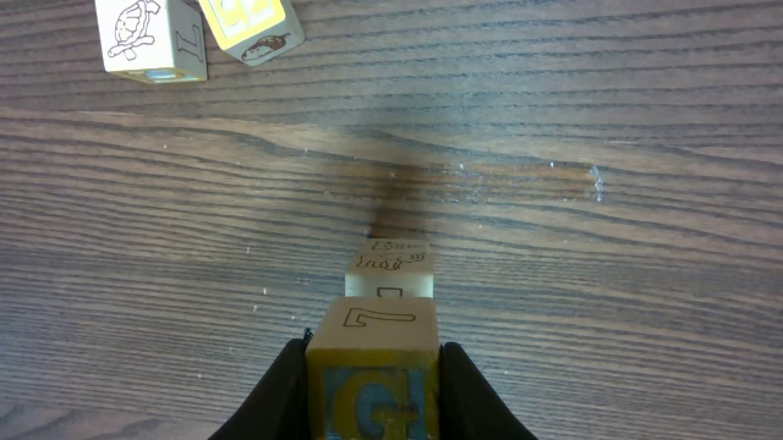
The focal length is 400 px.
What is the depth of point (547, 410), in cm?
20.2
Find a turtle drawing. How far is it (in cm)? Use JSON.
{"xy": [131, 37], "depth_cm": 16.0}
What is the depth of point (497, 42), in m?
0.179
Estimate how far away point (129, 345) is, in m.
0.212
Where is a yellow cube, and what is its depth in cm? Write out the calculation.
Position in the image: (373, 348)
Endpoints: (308, 368), (437, 368)
Size in pixels = 437 - 308 = 129 px
True size ≈ 2.6 cm
Distance = focal length * true size / size in pixels = 400 * 2.6 / 129 = 8.1 cm
